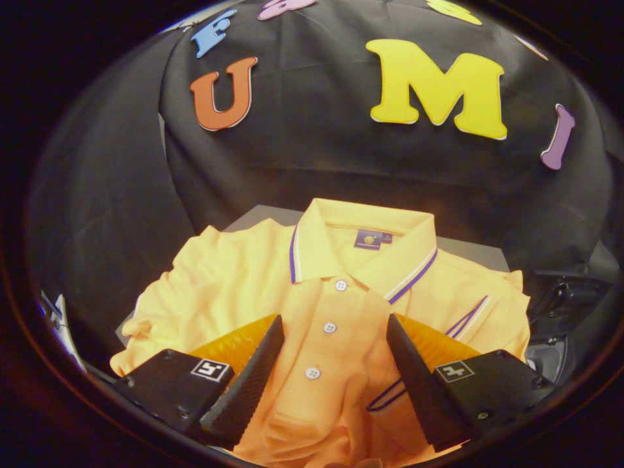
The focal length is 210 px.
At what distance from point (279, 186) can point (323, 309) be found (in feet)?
1.954

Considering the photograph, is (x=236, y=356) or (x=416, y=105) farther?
(x=416, y=105)

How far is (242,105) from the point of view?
19.97 inches

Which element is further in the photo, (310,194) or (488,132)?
(310,194)

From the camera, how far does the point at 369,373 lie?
10.2cm

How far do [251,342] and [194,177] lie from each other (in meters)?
0.880

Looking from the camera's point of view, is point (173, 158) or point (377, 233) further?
point (173, 158)

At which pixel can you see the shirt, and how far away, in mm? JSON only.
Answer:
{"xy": [334, 312], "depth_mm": 144}

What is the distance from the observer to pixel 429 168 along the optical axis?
46.9cm

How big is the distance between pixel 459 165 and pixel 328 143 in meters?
0.365

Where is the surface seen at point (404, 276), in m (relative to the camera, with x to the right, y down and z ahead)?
(0.076, 0.041, 0.159)

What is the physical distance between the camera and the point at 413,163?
47.8 cm

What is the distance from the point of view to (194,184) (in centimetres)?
78.4

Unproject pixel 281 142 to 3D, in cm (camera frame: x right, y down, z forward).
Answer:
(-9.8, -31.3, 56.5)

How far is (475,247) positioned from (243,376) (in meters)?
0.284

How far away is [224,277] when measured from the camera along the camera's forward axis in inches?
7.02

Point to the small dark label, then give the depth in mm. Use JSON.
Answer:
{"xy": [372, 239], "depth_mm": 205}

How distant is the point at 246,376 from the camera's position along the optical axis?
68 mm

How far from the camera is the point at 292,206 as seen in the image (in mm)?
715
